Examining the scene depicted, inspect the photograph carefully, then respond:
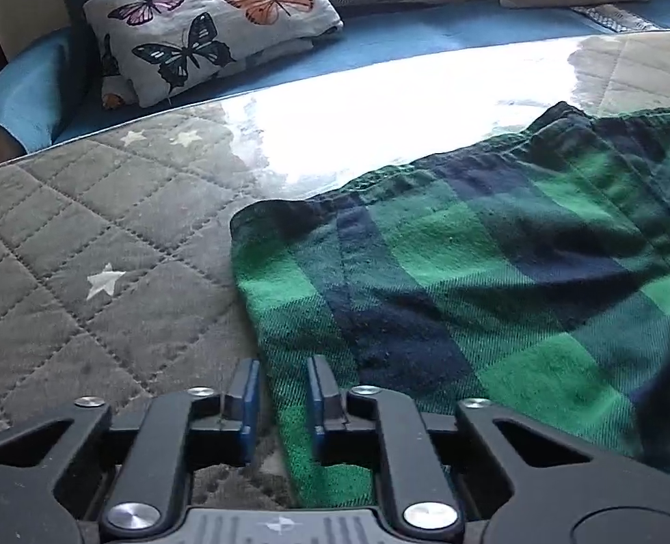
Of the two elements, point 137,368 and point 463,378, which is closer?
point 463,378

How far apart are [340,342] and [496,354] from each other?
0.056 m

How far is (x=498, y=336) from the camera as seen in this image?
17.8 centimetres

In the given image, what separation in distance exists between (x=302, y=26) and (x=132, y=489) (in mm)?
1369

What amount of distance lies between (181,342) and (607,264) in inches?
7.08

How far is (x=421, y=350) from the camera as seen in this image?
17.7 cm

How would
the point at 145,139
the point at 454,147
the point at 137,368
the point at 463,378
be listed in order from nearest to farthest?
1. the point at 463,378
2. the point at 137,368
3. the point at 454,147
4. the point at 145,139

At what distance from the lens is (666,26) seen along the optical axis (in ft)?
3.801

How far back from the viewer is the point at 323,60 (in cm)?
122.7

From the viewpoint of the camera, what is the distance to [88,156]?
0.341 m

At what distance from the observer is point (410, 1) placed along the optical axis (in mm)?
1498

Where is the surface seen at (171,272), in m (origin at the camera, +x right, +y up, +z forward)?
(-0.077, -0.001, 0.232)

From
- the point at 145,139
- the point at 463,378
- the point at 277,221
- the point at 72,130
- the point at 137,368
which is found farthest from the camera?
the point at 72,130

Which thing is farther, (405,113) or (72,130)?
(72,130)

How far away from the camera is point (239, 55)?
3.986 ft

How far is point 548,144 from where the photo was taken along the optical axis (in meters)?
0.244

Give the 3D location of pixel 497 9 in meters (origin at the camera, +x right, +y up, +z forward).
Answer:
(0.531, 0.812, 1.395)

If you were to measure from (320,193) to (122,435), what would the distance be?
0.592 feet

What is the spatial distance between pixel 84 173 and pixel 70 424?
27.7cm

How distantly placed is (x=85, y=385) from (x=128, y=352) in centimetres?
2.3

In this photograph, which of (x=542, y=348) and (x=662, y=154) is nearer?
(x=542, y=348)

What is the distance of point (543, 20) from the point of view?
1.290m

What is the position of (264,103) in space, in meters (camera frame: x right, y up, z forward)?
(-0.048, 0.119, 0.345)
